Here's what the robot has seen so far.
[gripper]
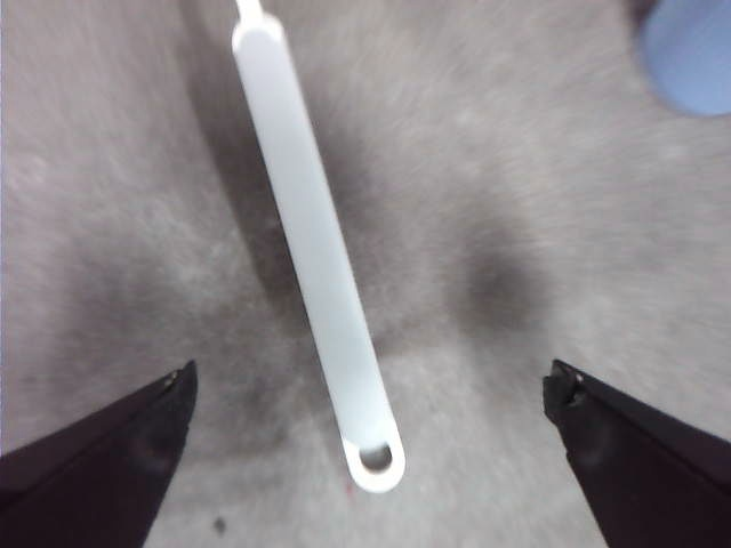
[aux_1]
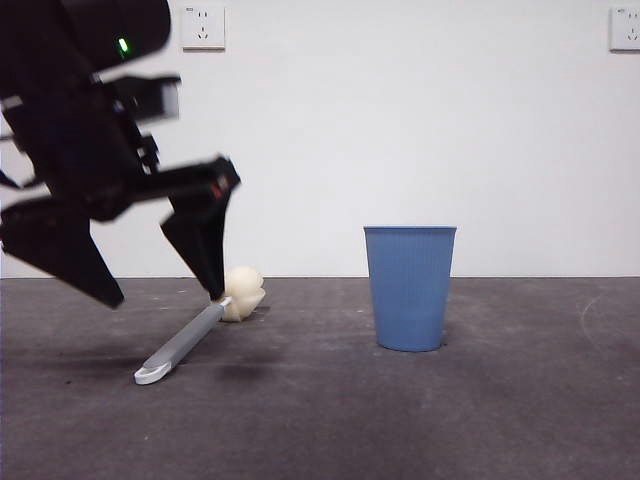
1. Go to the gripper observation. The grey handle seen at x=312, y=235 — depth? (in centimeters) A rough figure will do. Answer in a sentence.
Measured from the camera, the grey handle seen at x=312, y=235 is 18 centimetres away.
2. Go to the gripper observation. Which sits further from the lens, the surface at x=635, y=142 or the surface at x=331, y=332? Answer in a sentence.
When the surface at x=331, y=332 and the surface at x=635, y=142 are compared by camera distance, the farther is the surface at x=635, y=142.
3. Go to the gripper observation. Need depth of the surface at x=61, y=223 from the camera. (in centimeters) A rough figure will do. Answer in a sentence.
Looking through the camera, the surface at x=61, y=223 is about 18 centimetres away.
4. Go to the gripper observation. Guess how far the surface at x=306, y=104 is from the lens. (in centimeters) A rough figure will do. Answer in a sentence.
As far as I can tell, the surface at x=306, y=104 is 21 centimetres from the camera.
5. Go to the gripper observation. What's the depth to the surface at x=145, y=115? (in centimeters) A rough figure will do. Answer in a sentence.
Looking through the camera, the surface at x=145, y=115 is about 20 centimetres away.
